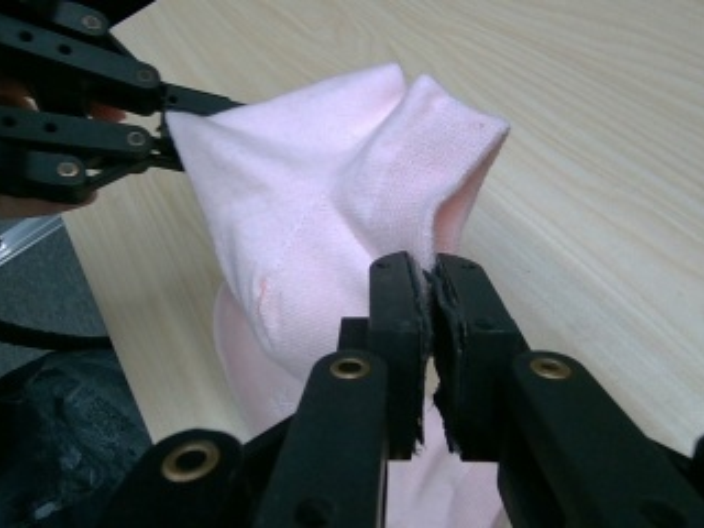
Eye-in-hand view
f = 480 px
Q: Determine whether pixel x=69, y=300 is positioned at a distance of less than 57 centimetres from the camera. Write 1 for yes and 0 for no.
A: 0
Q: Where along the depth axis is pixel x=502, y=218, counting from the camera?
A: Pixel x=502, y=218 is at a depth of 25.2 centimetres.
Q: What's the range from the camera to pixel x=636, y=234?
A: The range from the camera to pixel x=636, y=234 is 22.9 centimetres.
